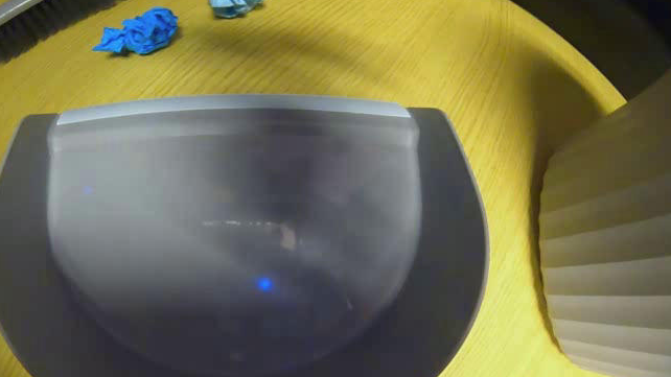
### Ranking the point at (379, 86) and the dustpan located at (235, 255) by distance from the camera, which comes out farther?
the point at (379, 86)

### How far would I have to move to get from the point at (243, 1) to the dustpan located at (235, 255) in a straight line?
0.187 m

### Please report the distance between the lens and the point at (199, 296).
0.128 m

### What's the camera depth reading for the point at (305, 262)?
0.148 m

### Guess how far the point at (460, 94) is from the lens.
0.223 m

